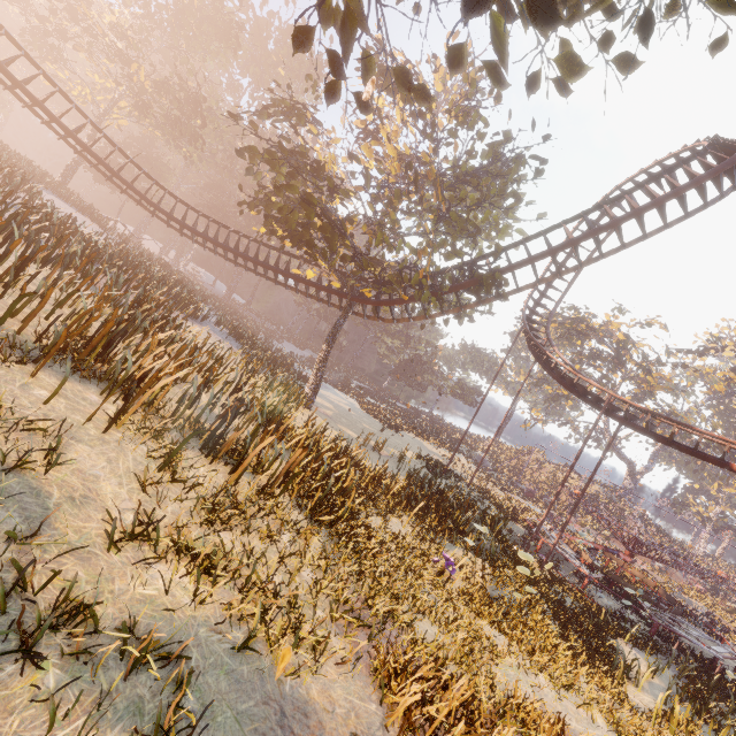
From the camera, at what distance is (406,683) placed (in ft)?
14.4

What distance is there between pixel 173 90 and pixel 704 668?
56.0 meters

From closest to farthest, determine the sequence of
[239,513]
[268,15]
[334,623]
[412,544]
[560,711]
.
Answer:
[334,623] → [239,513] → [560,711] → [412,544] → [268,15]

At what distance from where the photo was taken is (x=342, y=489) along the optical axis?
9805mm

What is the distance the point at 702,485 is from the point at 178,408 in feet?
309

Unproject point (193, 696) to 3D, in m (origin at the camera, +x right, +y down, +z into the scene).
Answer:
(-1.38, 2.59, 2.91)

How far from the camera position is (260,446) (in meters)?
6.51

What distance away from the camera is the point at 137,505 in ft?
14.9

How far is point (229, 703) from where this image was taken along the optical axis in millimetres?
3047

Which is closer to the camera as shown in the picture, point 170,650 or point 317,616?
point 170,650

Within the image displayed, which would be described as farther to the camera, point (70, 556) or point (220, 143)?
point (220, 143)

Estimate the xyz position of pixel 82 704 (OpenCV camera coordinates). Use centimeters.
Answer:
(-185, 218, 238)

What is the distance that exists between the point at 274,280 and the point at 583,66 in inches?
905

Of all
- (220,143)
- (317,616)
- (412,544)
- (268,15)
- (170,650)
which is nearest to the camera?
(170,650)

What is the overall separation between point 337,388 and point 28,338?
35.4 metres

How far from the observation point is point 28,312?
287 inches

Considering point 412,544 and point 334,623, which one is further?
point 412,544

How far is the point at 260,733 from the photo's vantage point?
9.82 feet

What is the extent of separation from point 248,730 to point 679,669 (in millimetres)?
21663

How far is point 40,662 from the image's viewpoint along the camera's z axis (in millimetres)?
2436

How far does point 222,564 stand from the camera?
4.61 metres

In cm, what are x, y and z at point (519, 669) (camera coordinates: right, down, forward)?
(326, 650, 792)

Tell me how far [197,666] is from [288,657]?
2.22m
